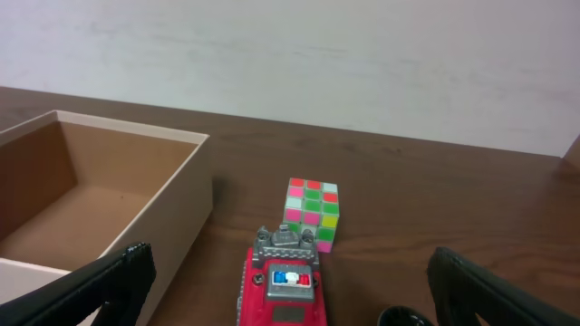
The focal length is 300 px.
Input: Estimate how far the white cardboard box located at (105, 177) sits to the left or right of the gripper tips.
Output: 22.4 cm to the left
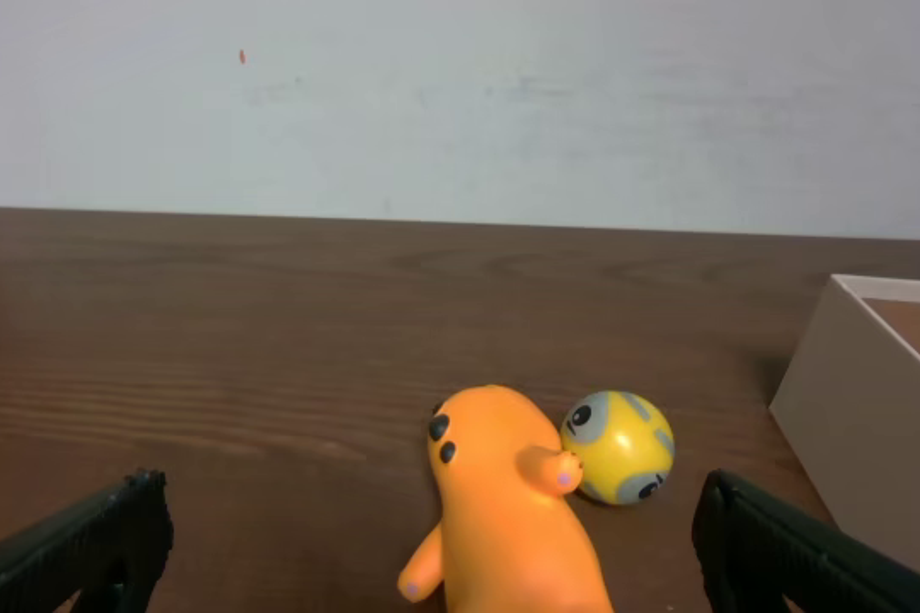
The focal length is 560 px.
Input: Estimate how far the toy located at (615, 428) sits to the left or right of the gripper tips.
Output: 9.8 cm to the right
